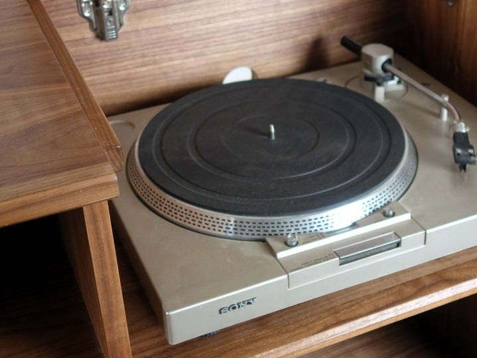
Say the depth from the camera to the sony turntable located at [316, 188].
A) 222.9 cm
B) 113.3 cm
B

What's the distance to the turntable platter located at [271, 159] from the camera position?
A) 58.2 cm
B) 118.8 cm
B

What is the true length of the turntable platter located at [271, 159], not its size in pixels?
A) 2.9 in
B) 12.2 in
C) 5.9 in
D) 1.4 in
B

